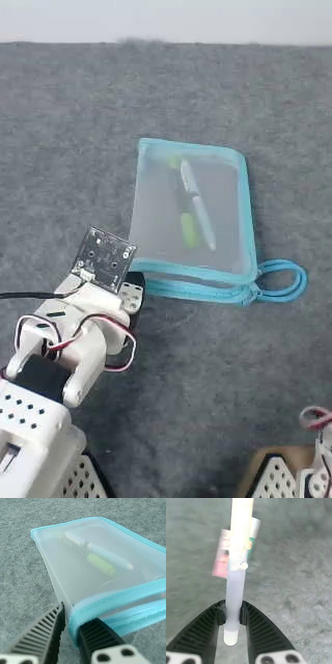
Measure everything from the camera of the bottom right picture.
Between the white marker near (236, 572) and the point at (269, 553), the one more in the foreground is the white marker near (236, 572).
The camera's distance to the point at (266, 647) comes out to 85 millimetres.
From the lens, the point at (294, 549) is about 222 millimetres away.
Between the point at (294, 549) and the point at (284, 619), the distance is 115 millimetres.
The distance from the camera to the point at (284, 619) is 261 millimetres.
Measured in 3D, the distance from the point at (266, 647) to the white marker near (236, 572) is 53 millimetres.
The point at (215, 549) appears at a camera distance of 208 millimetres.
